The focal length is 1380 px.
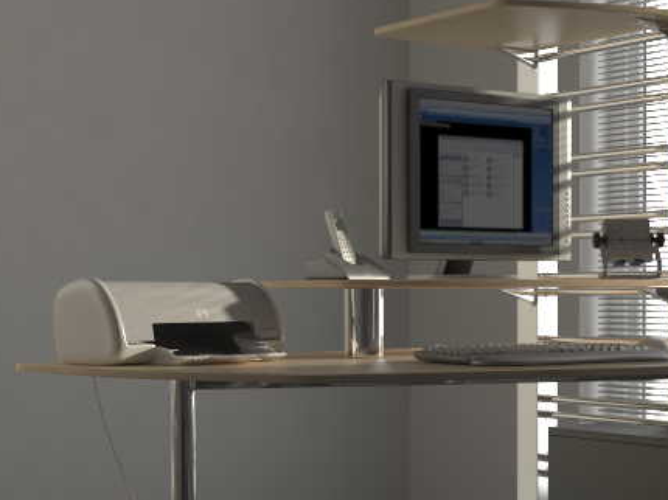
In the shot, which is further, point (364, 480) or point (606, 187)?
point (364, 480)

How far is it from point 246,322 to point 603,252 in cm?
84

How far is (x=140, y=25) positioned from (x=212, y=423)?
130 cm

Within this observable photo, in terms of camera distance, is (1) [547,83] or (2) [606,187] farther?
(2) [606,187]

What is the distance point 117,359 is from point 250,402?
2.19 metres

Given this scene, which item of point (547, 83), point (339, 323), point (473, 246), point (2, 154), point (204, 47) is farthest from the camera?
point (339, 323)

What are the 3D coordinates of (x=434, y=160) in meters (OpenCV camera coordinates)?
(0.21, -0.19, 2.97)

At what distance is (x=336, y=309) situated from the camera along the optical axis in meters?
4.86

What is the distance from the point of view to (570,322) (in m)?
4.49

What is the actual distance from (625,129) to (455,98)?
5.49 feet

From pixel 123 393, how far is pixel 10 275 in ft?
1.76

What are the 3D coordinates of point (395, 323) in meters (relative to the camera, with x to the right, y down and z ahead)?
(0.22, 0.27, 5.03)

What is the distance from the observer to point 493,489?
4.74 metres

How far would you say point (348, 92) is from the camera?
493 centimetres

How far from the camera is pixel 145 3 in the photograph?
14.4 ft

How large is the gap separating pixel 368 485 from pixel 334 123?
130 centimetres

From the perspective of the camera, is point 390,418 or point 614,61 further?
point 390,418

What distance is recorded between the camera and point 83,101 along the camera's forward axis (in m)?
4.25

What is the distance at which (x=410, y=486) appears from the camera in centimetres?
506

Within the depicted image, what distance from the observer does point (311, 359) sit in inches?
106

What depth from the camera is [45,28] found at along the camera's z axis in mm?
4174

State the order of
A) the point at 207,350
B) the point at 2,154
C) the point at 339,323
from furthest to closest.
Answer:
1. the point at 339,323
2. the point at 2,154
3. the point at 207,350

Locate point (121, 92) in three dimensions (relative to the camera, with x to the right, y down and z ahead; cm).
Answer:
(-67, -49, 434)
